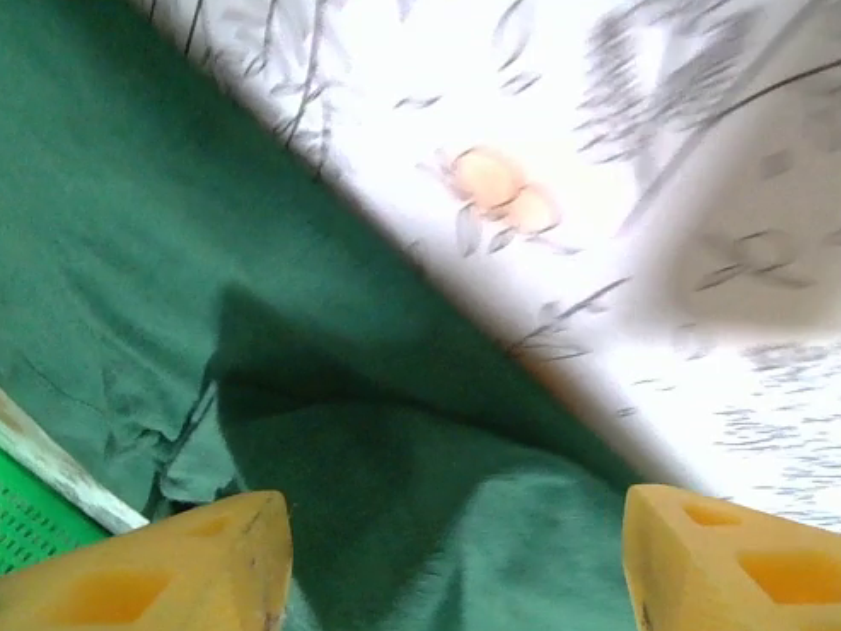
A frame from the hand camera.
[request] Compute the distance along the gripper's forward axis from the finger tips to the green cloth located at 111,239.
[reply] 6.2 centimetres
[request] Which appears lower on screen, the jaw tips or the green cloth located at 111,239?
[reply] The jaw tips
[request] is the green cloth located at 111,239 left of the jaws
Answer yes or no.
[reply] Yes
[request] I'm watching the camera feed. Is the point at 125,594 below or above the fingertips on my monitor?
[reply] Below
